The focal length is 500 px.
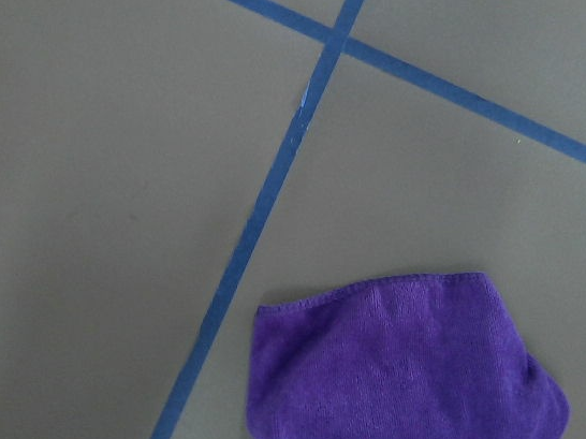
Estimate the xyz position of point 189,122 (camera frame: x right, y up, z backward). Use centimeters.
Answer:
(-5.7, 5.3, -27.4)

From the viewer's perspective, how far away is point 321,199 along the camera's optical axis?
279mm

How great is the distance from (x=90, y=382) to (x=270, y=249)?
0.395 feet

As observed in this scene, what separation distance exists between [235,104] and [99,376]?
165mm

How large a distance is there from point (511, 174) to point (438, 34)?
0.09 meters

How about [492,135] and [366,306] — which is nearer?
[366,306]

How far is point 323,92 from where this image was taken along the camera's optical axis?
0.921 feet

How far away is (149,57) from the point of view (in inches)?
10.74

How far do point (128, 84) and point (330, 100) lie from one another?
0.367ft

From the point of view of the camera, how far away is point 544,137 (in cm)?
29.1

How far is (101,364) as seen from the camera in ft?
0.88

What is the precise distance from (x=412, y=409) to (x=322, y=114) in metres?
0.17

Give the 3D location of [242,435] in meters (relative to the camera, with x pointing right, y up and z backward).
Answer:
(-0.028, -0.119, -0.273)

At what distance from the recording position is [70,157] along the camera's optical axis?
0.879ft

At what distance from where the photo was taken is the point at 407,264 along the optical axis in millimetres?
283

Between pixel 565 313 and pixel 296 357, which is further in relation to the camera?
pixel 565 313

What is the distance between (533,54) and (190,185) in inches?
8.41

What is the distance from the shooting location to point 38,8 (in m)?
0.27

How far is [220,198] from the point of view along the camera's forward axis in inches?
10.80

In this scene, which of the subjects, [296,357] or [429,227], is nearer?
[296,357]

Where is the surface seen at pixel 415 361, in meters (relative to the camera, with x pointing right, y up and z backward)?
(0.065, -0.075, -0.262)
